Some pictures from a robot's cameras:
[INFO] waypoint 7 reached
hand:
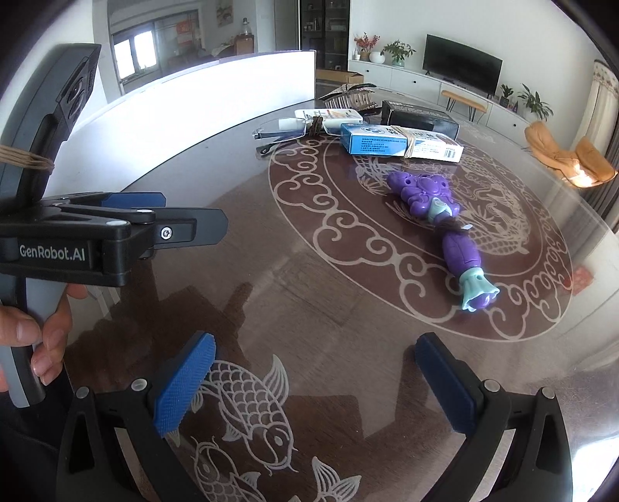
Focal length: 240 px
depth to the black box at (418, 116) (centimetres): 24.7
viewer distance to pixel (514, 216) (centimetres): 18.3
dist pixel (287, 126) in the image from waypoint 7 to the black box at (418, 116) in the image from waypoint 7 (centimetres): 17.3
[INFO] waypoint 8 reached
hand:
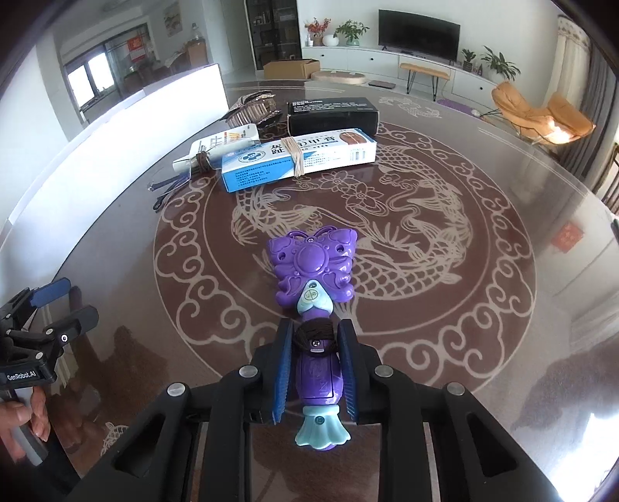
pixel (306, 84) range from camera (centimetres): 41.5
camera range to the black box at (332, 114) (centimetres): 22.6
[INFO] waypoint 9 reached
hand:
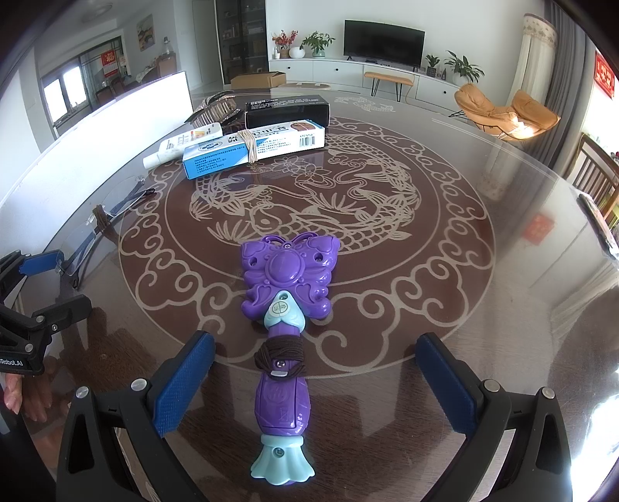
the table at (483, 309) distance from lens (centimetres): 12.6
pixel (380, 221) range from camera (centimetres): 16.9
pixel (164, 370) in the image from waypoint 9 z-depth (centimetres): 7.0
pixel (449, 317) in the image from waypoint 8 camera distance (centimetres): 13.2
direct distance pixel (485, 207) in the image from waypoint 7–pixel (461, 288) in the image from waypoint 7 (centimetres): 11.6
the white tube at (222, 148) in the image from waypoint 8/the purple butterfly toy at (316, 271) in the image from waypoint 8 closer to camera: purple butterfly toy
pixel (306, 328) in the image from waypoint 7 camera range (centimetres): 12.1
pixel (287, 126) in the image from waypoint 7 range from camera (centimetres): 25.5
